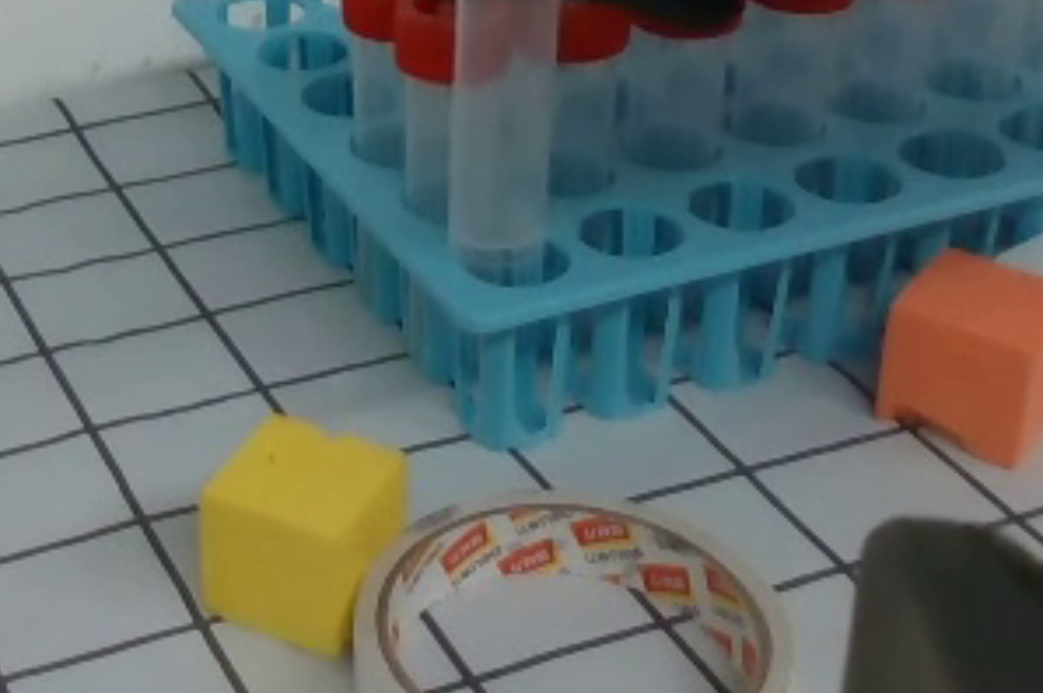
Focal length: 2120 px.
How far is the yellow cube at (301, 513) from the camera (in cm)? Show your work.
True span ≈ 4.6 cm
Edges: (259, 627), (331, 434)
Apparent span = √((331 - 259)² + (627 - 434)²) = 206 px
Distance = focal length · true span / apparent span = 2120 · 4.6 / 206 = 47.3 cm
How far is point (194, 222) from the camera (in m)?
0.640
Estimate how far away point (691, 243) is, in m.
0.530
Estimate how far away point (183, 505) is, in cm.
51.7
